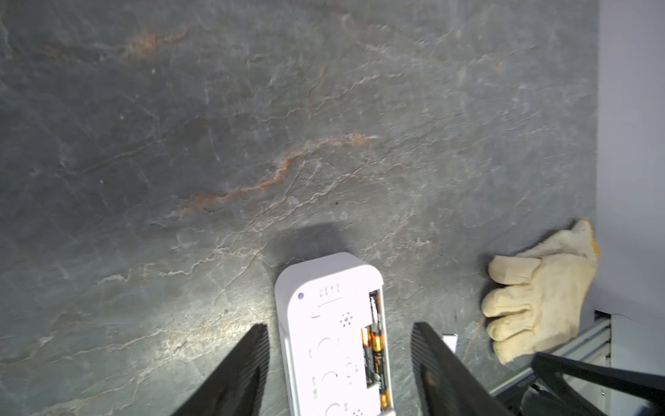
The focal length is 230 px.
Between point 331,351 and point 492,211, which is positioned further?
point 492,211

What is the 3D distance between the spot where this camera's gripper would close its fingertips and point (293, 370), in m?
0.079

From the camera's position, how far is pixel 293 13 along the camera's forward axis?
0.625ft

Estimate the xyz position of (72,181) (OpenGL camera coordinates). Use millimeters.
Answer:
(-155, 13, -138)

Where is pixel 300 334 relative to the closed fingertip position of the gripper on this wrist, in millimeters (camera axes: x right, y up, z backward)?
(-22, -27, -55)

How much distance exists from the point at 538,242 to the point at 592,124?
0.860 feet

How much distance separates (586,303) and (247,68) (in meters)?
0.647

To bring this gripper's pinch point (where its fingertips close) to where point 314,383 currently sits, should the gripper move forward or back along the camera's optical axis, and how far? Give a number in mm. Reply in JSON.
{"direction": "forward", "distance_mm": 60}

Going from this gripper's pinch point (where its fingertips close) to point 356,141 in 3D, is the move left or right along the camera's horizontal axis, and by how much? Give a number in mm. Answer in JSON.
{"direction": "right", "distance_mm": 20}

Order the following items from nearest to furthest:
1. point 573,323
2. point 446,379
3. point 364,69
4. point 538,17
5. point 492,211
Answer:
point 446,379
point 364,69
point 492,211
point 538,17
point 573,323

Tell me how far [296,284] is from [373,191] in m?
0.113

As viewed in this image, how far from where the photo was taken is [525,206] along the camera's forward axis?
0.338 meters

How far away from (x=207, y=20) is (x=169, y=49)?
3.4 cm

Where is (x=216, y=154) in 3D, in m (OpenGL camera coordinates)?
(-0.086, 0.035, -0.169)

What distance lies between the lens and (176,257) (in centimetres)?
16.0

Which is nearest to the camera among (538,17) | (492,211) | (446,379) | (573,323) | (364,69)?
(446,379)

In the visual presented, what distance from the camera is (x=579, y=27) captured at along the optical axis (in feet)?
1.311

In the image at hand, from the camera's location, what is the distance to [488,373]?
309 millimetres

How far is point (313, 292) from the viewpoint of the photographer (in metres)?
0.154

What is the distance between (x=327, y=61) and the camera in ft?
0.669

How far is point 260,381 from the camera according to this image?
0.089 m

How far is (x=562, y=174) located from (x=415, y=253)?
332mm

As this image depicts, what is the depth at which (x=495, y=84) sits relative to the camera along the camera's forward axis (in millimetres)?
303

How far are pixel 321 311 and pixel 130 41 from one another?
203 millimetres

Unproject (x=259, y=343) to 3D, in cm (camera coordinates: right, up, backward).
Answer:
(-2.8, -4.8, -8.7)

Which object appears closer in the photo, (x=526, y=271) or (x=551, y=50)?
(x=526, y=271)

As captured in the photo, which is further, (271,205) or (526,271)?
(526,271)
